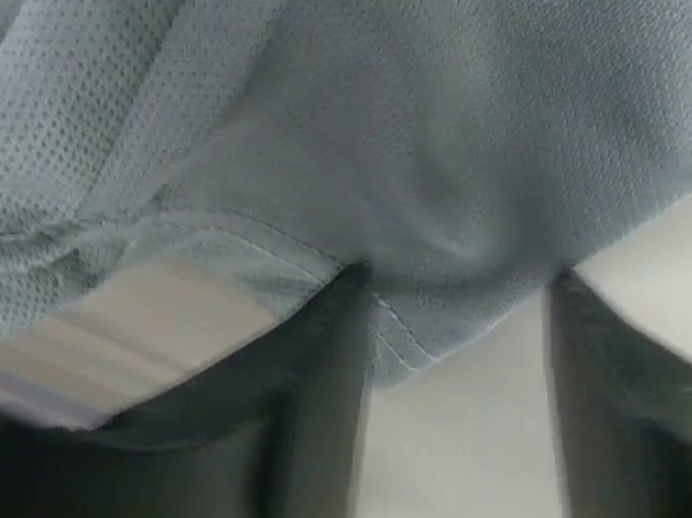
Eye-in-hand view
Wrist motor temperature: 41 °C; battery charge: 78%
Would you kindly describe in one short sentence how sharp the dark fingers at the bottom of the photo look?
The dark fingers look blurry, especially toward the bottom of the photo.
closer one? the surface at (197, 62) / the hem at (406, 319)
surface at (197, 62)
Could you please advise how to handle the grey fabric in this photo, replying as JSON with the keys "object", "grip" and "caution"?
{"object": "grey fabric", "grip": "pinch a fold gently near the stitched edge", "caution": "avoid snagging or pulling hard on the textured weave"}
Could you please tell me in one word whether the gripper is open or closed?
Open
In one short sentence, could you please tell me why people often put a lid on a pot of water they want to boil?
A lid keeps the heat in, so the water boils faster.
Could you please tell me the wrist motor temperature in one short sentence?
The wrist motor temperature is 41 °C.
